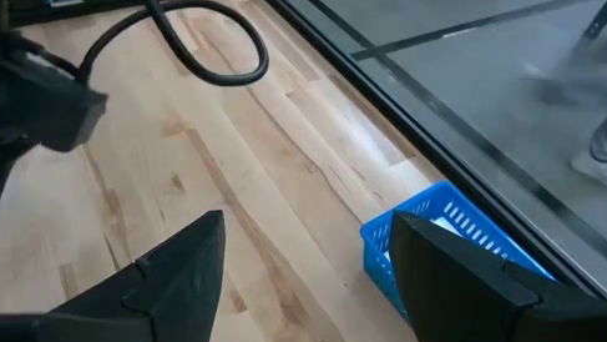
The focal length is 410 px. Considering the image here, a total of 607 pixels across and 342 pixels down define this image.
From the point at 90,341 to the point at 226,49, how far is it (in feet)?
1.883

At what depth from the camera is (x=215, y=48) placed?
0.575 m

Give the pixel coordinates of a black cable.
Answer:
[192, 46]

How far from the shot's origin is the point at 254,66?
0.560 metres

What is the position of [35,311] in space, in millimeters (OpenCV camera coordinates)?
(-217, 114, 315)

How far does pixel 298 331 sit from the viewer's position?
1.115 ft

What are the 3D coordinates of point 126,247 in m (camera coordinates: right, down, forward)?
(-0.162, 0.070, 0.362)

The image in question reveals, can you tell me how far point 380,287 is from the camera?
370mm

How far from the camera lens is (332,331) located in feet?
1.129

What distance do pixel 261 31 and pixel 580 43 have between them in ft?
8.510

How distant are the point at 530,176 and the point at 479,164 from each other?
0.701ft

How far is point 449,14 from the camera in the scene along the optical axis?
8.243 ft

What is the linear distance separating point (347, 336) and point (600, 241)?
1630mm

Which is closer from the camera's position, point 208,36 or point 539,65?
point 208,36

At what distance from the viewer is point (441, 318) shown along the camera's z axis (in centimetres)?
8.2

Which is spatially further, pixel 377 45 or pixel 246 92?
pixel 377 45

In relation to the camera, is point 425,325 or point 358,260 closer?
point 425,325

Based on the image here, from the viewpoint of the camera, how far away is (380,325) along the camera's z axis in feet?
1.161
